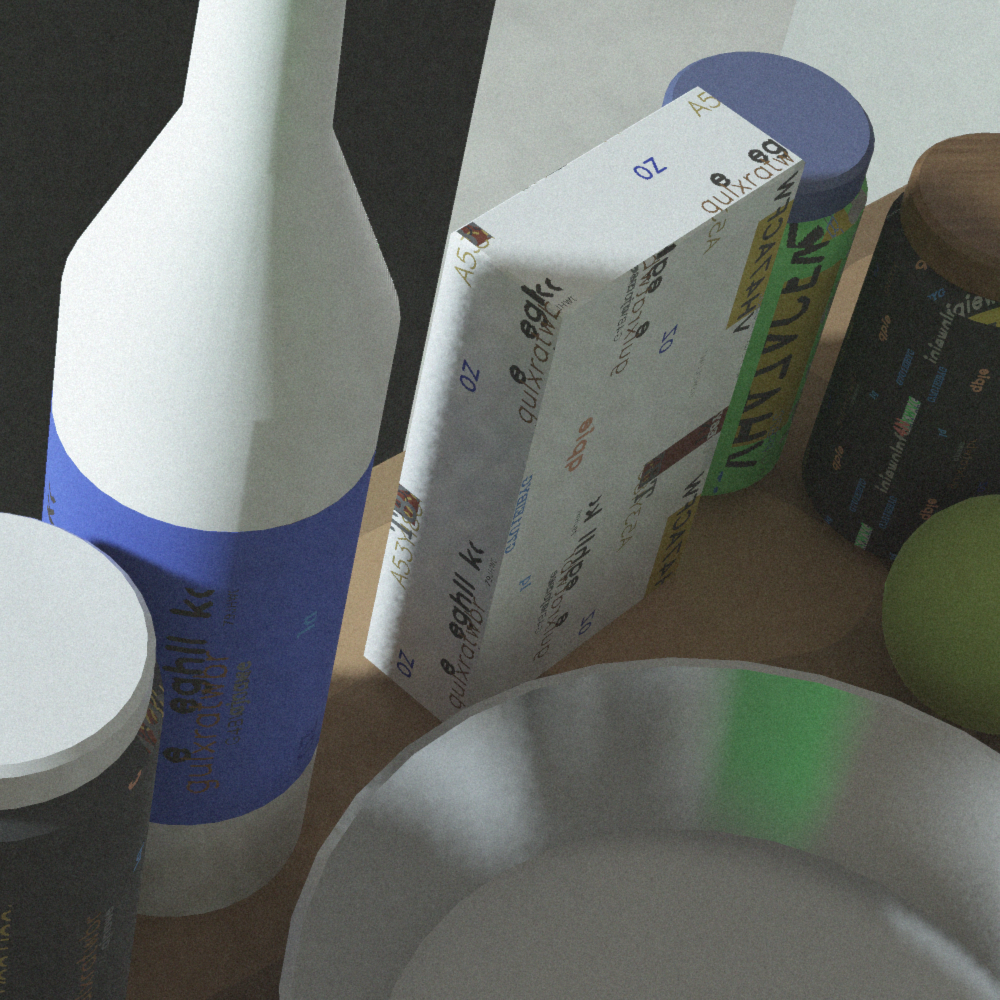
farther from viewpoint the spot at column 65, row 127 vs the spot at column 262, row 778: the spot at column 65, row 127
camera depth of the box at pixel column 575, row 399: 749 millimeters
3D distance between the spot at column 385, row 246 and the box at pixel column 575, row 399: 728 millimeters
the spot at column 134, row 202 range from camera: 635 millimeters
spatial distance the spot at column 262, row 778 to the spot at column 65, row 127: 551 millimeters
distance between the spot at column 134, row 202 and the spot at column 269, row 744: 159 millimeters
